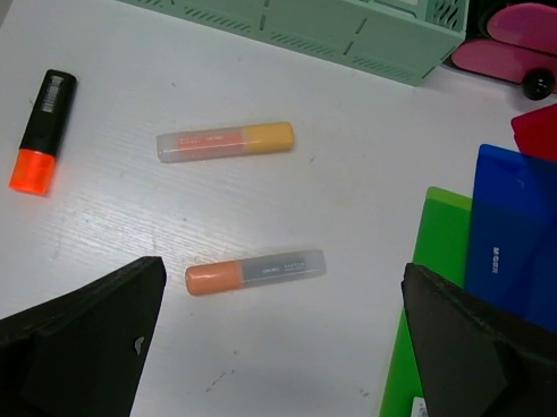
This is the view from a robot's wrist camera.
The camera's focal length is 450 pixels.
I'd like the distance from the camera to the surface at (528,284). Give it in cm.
41.6 cm.
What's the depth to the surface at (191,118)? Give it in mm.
401 mm.
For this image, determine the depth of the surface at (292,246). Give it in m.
0.394 m.
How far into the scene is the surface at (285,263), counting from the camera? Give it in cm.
37.8 cm.
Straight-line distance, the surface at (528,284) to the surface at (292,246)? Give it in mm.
234 mm.
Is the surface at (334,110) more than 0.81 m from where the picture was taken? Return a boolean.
False
